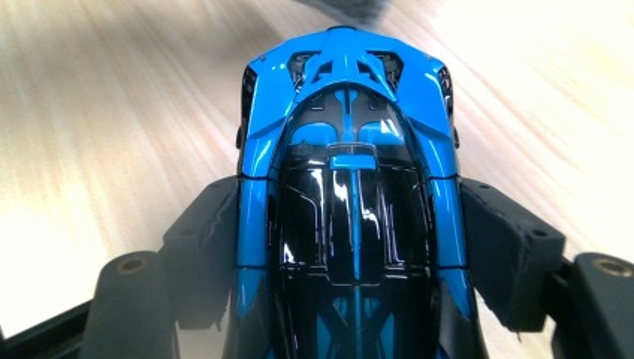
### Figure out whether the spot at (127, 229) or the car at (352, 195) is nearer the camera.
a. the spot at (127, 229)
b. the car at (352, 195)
b

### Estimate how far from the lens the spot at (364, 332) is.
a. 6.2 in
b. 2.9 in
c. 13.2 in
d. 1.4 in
b

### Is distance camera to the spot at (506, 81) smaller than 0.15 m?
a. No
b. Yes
a

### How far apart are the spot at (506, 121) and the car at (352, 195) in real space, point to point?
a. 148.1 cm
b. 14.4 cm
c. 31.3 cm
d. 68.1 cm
b

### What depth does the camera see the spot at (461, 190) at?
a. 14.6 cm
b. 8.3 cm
b

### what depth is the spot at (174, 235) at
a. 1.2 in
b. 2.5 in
b

